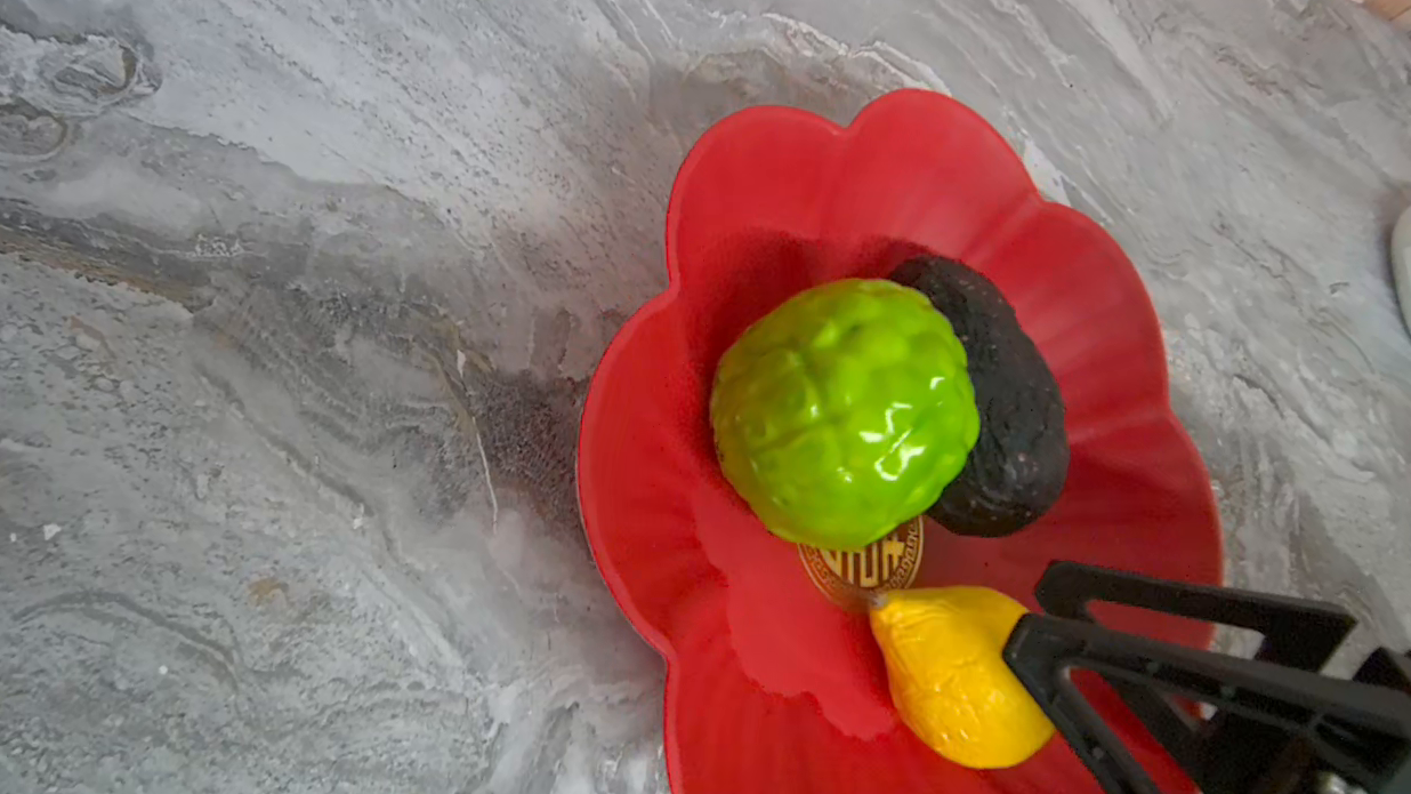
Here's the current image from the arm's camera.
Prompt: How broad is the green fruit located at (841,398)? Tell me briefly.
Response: 7 centimeters

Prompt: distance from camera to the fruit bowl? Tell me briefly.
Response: 23 centimeters from the camera.

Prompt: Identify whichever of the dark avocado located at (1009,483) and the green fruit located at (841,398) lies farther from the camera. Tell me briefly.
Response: My answer is the dark avocado.

